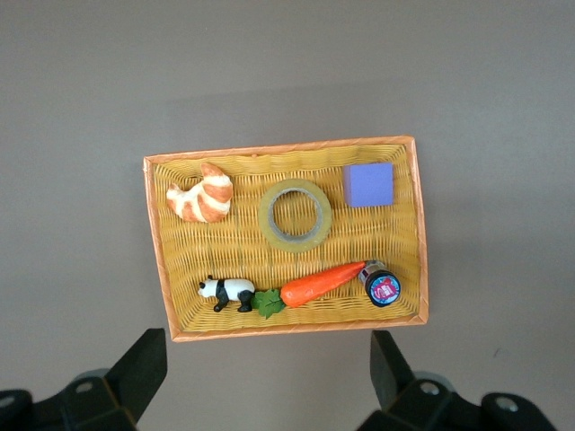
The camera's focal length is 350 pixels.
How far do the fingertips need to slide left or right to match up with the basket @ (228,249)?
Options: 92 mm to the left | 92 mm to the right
92 mm to the left
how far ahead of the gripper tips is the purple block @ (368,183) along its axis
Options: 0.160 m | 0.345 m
0.345 m
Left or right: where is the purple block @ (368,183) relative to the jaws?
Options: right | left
right
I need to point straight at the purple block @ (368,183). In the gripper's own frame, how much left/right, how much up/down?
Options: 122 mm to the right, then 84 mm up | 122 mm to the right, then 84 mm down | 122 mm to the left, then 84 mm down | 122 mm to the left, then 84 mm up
122 mm to the right, then 84 mm up
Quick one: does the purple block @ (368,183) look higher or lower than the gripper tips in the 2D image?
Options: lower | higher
higher
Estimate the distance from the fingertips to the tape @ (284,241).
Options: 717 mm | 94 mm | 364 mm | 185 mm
364 mm
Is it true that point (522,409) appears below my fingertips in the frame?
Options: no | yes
yes
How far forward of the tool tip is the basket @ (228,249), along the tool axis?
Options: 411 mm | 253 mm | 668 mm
411 mm
